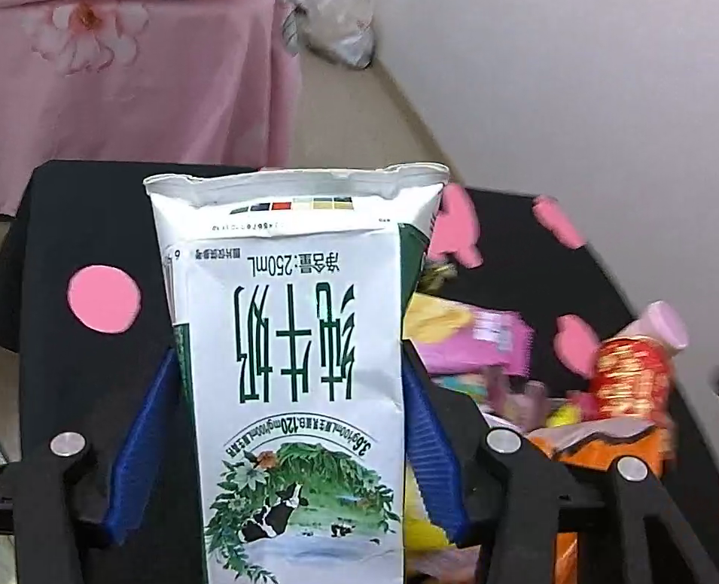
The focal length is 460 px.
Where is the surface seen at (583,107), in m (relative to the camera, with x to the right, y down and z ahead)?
(0.513, -0.385, 0.886)

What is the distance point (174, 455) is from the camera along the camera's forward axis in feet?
0.60

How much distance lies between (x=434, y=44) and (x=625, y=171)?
0.85m

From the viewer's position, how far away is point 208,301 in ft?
0.33

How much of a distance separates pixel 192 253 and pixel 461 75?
1.38 meters

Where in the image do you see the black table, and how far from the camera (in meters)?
(61, 230), 0.226 meters

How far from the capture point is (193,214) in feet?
0.36

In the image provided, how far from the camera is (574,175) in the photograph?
37.16 inches

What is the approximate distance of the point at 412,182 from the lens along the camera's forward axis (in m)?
0.12

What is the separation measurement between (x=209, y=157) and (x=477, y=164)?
0.99 meters

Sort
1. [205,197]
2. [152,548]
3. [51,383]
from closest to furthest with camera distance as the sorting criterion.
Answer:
1. [205,197]
2. [152,548]
3. [51,383]

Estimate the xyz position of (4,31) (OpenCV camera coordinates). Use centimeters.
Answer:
(-29.9, -22.2, 26.2)

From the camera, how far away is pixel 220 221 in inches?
4.19

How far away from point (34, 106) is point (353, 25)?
1.54m

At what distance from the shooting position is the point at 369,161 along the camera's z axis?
1.31 m

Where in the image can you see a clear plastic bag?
(336, 12)

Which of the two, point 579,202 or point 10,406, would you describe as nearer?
point 10,406

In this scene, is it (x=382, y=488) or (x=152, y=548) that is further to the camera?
(x=152, y=548)

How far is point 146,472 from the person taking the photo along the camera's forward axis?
80 mm
